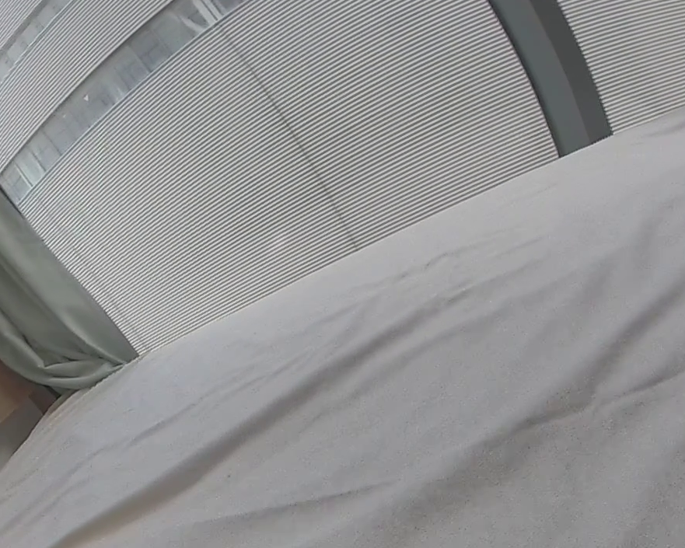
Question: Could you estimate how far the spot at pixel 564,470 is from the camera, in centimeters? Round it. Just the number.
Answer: 23

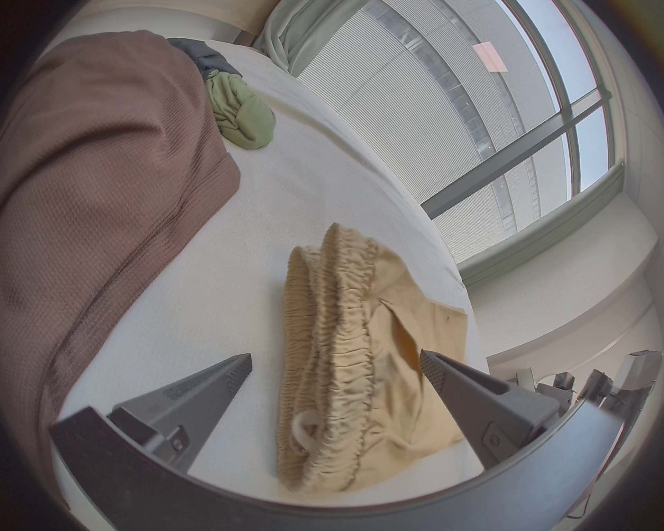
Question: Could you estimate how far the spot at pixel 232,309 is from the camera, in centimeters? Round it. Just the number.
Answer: 10

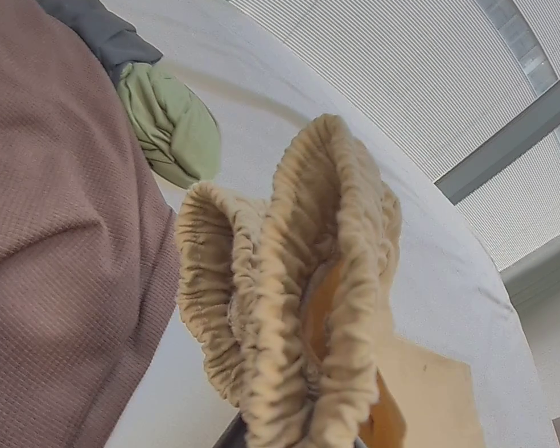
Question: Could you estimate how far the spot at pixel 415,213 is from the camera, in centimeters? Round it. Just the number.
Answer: 66

